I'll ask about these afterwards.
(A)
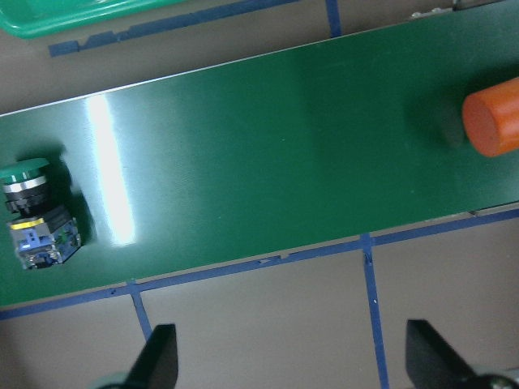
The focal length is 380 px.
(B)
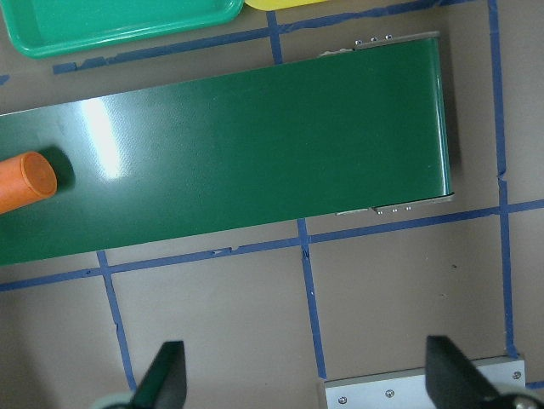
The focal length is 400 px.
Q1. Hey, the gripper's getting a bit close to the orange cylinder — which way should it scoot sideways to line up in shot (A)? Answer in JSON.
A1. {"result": "right"}

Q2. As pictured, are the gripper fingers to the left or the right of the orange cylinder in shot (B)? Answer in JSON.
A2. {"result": "right"}

